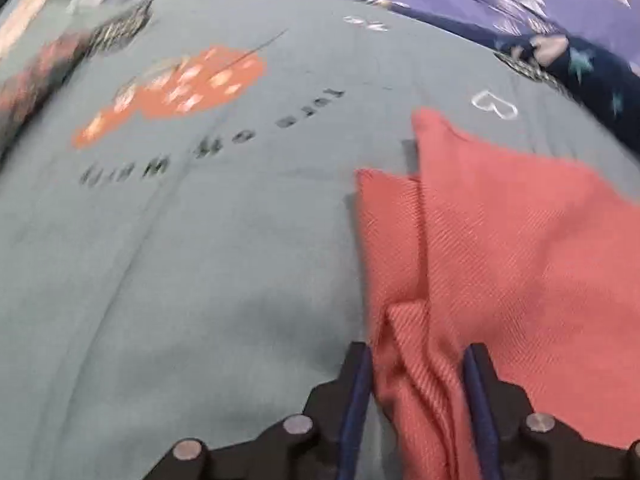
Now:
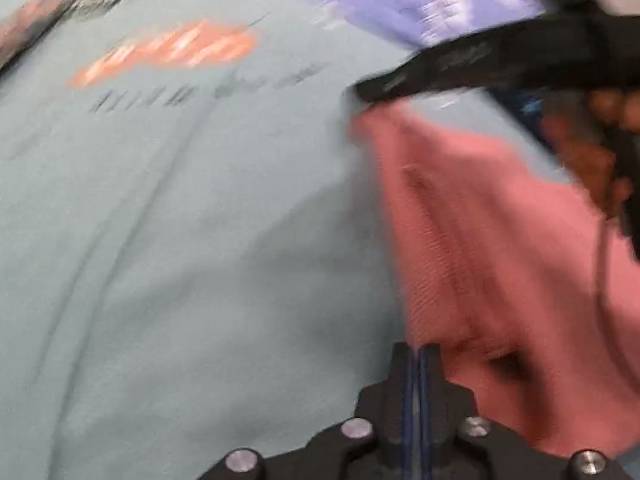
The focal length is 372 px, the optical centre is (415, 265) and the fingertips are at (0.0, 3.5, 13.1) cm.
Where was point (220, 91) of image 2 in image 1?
[205, 143]
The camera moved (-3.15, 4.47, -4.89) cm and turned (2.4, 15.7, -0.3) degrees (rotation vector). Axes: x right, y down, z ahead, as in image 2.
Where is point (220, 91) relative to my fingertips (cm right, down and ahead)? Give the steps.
In image 1: (205, 143)
Lens distortion: large, but it mostly cancels out here
With the camera's turn undone = (205, 143) rotated by (-2.4, -15.7, 0.3) degrees = (47, 132)
Disparity in x = 47 − 220 = -173 px
Pixels from centre = 47 − 415 = -368 px
Depth = (focal length × move right − pixels from centre × move ahead) ÷ disparity = (372 × (-3.15) − (-368) × (-4.89)) ÷ (-173) = (-1171.8 − 1799.52) ÷ (-173) = -2971.32 ÷ (-173) = 17.2 cm
Right of the camera ≈ -11.0 cm
Down from the camera ≈ -9.8 cm
Offset = (right, down, depth) − fingertips = (-11.0, -9.8, 17.2) − (0.0, 3.5, 13.1) = (-11.0, -13.3, 4.1) cm
Between the fingers? no
